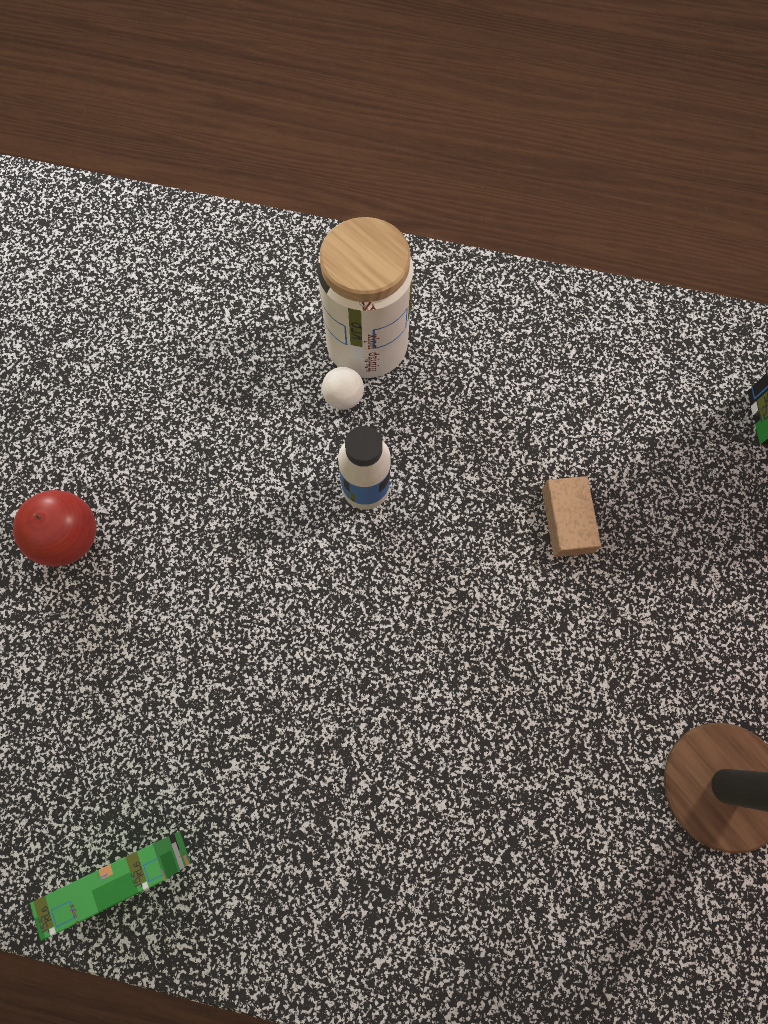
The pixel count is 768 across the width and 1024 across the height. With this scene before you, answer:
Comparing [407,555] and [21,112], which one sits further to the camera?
[21,112]

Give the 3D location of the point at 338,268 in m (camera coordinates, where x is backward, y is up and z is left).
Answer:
(-0.582, 0.195, 0.036)

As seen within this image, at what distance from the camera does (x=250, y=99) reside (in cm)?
167.8

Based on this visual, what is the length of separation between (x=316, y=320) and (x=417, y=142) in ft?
3.703

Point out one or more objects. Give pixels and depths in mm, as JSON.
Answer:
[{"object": "bottle", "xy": [364, 468], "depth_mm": 588}, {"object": "ball", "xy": [342, 388], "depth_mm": 666}]

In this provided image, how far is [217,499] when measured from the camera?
67.2 cm

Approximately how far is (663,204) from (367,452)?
4.456 ft

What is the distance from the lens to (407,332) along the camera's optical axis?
2.227 feet

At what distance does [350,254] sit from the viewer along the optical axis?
1.924 ft

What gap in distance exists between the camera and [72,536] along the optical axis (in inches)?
23.99

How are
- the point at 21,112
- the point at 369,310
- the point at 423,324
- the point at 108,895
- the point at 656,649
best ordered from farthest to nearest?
the point at 21,112 → the point at 423,324 → the point at 656,649 → the point at 369,310 → the point at 108,895

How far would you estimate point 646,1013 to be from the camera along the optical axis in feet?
1.813

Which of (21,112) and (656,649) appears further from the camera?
(21,112)

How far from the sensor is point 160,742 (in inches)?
23.94

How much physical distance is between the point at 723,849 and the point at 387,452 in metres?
0.417

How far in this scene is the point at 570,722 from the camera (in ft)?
2.021

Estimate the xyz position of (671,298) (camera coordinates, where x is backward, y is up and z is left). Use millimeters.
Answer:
(-741, 218, -293)

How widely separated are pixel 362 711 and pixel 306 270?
442 millimetres
